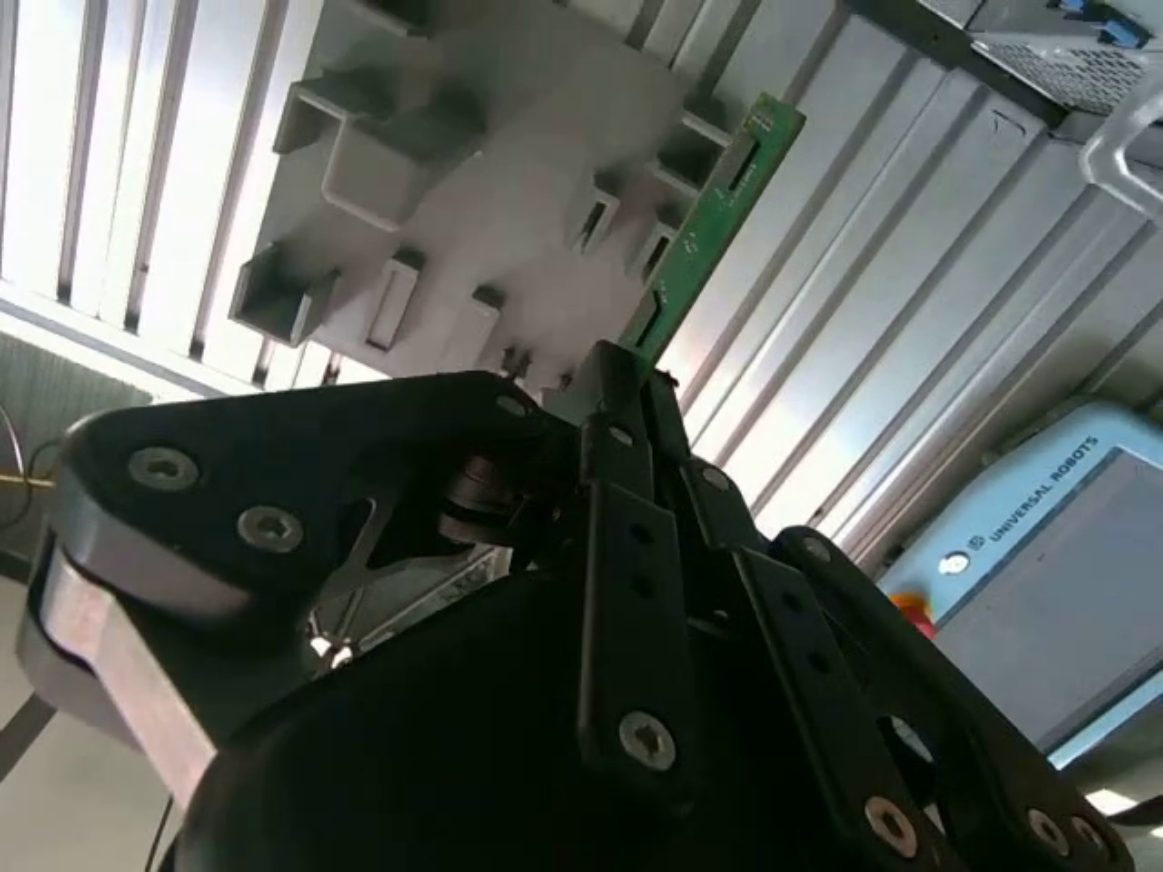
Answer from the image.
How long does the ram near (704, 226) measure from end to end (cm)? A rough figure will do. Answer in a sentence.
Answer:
Measured end to end, the ram near (704, 226) is approximately 6 centimeters.
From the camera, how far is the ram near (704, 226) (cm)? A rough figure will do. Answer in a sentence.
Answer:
From the lens, the ram near (704, 226) is about 16 centimeters away.
